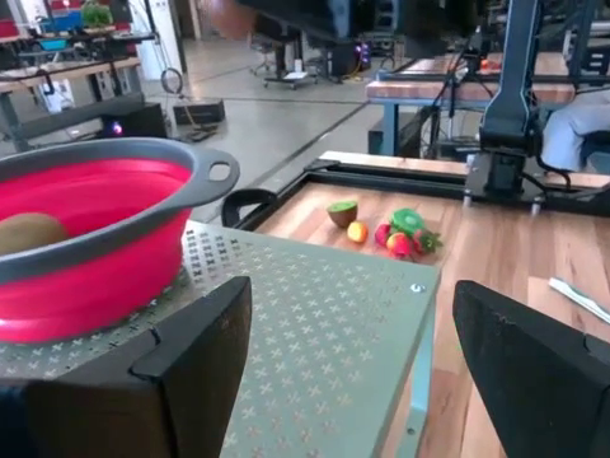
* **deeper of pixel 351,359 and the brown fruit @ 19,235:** the brown fruit @ 19,235
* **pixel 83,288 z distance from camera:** 222 mm
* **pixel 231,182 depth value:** 257 mm
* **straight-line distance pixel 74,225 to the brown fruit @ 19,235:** 73 mm
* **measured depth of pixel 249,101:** 5444 mm
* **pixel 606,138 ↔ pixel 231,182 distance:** 2200 mm
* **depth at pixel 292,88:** 5770 mm
